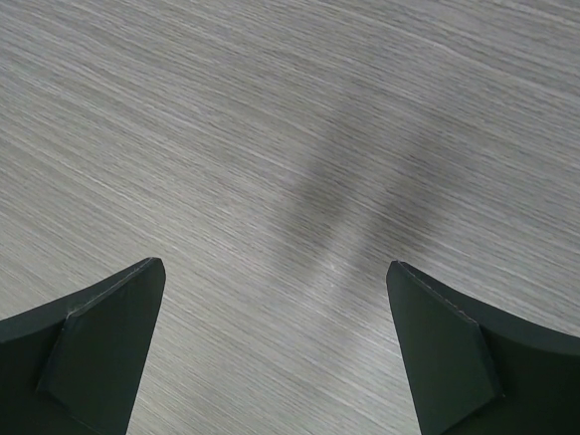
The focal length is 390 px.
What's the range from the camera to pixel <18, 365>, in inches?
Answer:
The camera is 2.6 inches from pixel <18, 365>.
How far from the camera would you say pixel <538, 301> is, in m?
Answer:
I'd say 0.215 metres.
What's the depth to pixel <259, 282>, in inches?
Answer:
Approximately 10.1 inches.
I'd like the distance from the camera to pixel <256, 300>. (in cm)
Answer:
The camera is 25.8 centimetres from pixel <256, 300>.
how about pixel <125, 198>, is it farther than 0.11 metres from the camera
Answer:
yes
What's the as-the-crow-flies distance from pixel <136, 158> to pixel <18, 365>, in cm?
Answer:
22.7 centimetres
